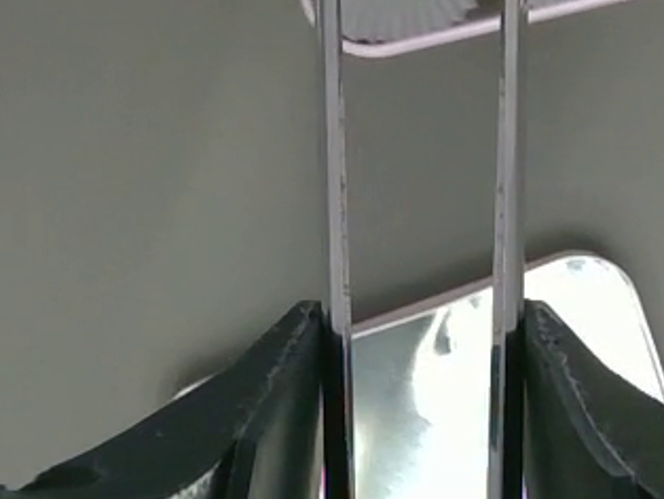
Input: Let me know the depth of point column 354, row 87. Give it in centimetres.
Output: 29.1
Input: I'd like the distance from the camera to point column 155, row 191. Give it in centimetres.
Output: 31.0
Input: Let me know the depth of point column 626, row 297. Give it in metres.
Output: 0.295
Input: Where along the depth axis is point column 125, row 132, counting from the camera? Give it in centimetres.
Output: 30.5
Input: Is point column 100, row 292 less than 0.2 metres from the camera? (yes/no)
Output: no
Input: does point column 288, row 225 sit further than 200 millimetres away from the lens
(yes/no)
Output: yes
